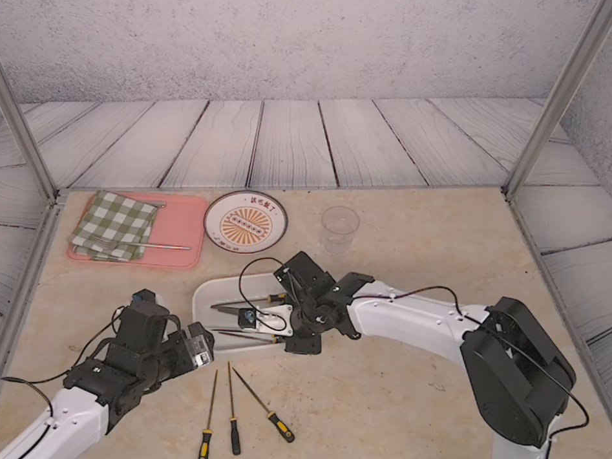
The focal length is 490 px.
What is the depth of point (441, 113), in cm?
110.7
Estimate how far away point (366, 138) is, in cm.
116.3
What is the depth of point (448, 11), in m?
0.93
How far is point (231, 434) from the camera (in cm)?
84.0
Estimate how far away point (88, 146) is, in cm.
116.8
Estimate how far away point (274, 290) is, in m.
1.02
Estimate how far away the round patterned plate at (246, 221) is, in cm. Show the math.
Endpoints: (204, 221), (289, 221)
Real size ≈ 20.1 cm
Size in the image = 289 − 204 = 85 px
Depth = focal length × real size / size in the image = 490 × 20.1 / 85 = 115.9 cm
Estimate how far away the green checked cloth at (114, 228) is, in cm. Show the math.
Endpoints: (77, 220), (150, 235)
Real size ≈ 18.0 cm
Size in the image = √((150 − 77)² + (235 − 220)²) = 75 px
Depth = focal length × real size / size in the image = 490 × 18.0 / 75 = 117.6 cm
